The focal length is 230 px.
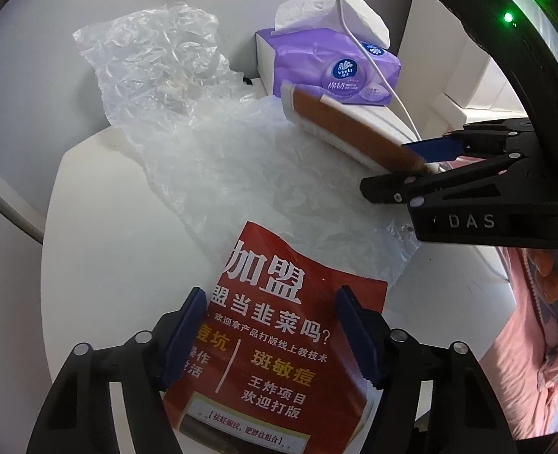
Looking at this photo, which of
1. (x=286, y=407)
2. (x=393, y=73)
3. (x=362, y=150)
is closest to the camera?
(x=286, y=407)

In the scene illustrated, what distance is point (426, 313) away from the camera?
0.105 meters

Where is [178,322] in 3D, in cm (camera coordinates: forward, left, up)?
(6.8, 3.3, -3.2)

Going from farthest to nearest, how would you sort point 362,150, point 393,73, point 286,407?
point 393,73 → point 362,150 → point 286,407

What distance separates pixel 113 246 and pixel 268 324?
0.315 ft

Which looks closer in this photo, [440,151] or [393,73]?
[440,151]

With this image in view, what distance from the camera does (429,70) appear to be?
21.6 centimetres

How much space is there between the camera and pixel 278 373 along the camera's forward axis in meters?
0.083

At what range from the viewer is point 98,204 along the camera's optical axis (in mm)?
124

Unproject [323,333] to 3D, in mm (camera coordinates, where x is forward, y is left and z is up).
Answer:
(93, -20, -46)

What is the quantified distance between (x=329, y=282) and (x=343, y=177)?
73mm

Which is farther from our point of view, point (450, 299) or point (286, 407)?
point (450, 299)

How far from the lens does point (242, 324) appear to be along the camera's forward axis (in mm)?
93

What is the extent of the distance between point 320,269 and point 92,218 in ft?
0.475

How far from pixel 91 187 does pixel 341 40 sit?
245 millimetres

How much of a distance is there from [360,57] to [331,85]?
0.043m

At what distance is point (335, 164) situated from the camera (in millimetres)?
150

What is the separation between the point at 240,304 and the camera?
0.317 ft

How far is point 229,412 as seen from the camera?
0.071 meters

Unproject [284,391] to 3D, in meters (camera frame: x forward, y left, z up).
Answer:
(0.079, -0.003, -0.068)

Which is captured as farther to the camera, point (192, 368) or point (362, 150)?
point (362, 150)

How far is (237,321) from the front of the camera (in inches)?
3.66

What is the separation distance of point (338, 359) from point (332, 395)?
0.017 m
